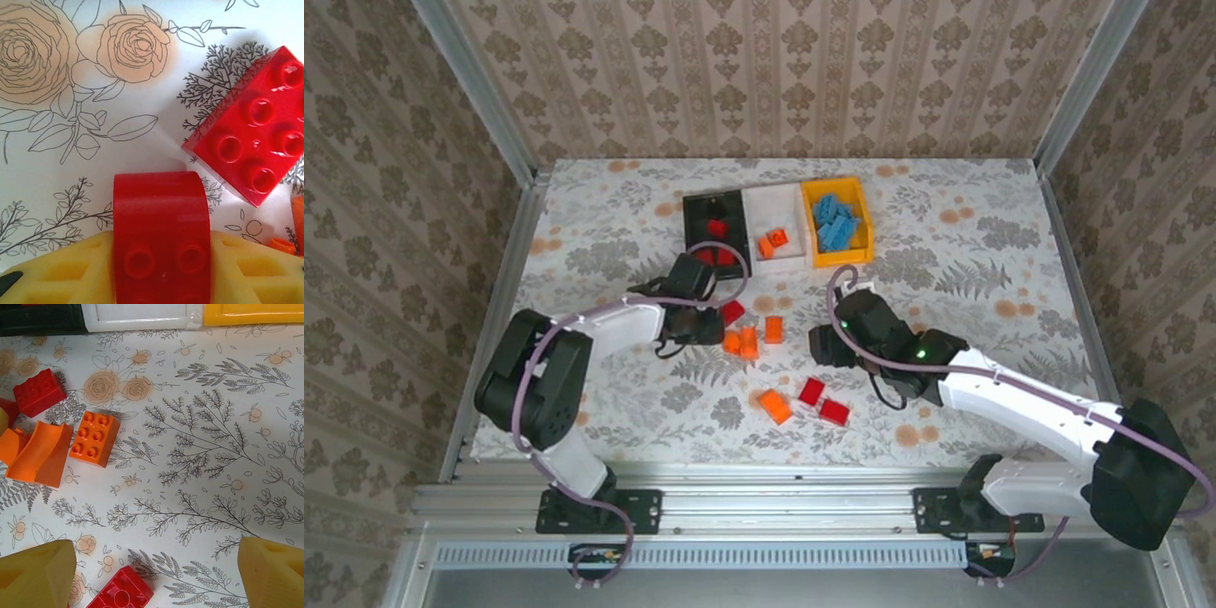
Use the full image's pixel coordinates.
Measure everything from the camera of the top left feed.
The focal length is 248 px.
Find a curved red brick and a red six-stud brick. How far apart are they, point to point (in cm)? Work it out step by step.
Curved red brick: pixel (161, 215), depth ≈ 7.9 cm
Red six-stud brick: pixel (263, 122), depth ≈ 8.0 cm
Difference across the image ≈ 4.4 cm
Depth difference = 8.0 - 7.9 = 0.1 cm
Straight-line distance = √(difference across the image² + depth difference²) = √(4.4² + 0.1²) = 4.4 cm
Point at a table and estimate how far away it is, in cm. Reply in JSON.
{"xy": [28, 190], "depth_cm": 9.4}
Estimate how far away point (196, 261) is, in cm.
7.7
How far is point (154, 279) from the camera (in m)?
0.078
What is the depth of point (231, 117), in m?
0.082
